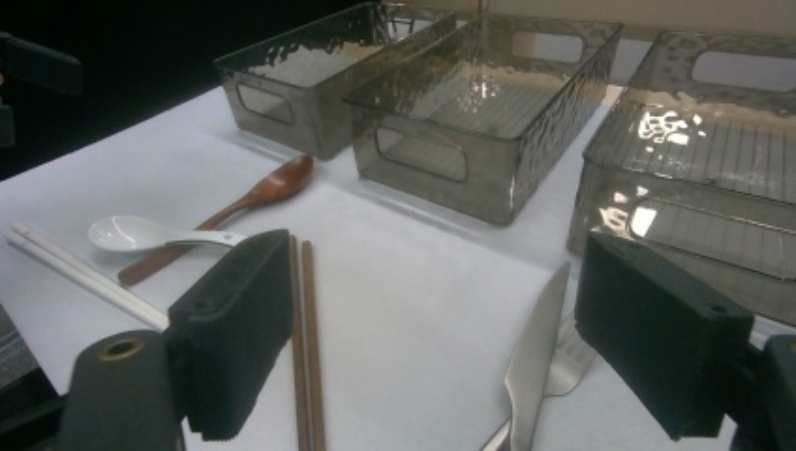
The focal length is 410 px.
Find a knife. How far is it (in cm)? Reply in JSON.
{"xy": [528, 365], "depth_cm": 21.5}
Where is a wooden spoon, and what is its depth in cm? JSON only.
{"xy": [286, 181], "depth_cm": 36.3}
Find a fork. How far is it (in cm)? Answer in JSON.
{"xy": [573, 356], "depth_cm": 22.5}
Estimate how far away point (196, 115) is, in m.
0.520
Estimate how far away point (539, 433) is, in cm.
19.8
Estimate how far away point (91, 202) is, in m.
0.393
